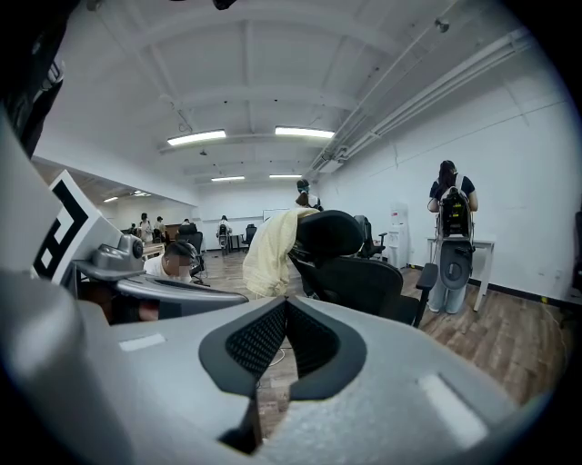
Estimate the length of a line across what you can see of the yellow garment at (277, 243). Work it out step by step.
Actual size ≈ 18.3 cm
Endpoints: (257, 294), (291, 209)
Size in pixels = √((291 − 257)² + (294 − 209)²) = 92 px
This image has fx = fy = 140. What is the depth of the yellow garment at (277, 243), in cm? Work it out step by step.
Depth = focal length × actual size ÷ size in pixels = 140 × 18.3 ÷ 92 = 27.8 cm
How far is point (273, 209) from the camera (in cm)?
515.2
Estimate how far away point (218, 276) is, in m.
2.61
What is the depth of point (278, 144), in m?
3.65
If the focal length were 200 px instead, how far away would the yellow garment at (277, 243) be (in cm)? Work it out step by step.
Depth = focal length × actual size ÷ size in pixels = 200 × 18.3 ÷ 92 = 39.8 cm
